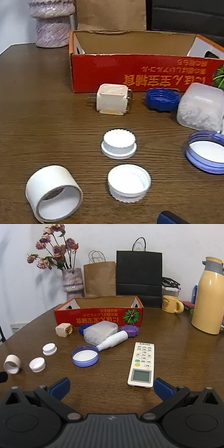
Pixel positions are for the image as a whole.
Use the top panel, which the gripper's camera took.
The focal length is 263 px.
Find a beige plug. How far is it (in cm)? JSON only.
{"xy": [112, 99], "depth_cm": 37.0}
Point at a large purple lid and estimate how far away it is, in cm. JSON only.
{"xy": [211, 152], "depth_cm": 29.3}
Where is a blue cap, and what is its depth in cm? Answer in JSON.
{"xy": [162, 98], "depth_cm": 38.9}
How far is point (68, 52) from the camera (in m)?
0.676
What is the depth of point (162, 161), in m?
0.292
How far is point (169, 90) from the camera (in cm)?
40.9
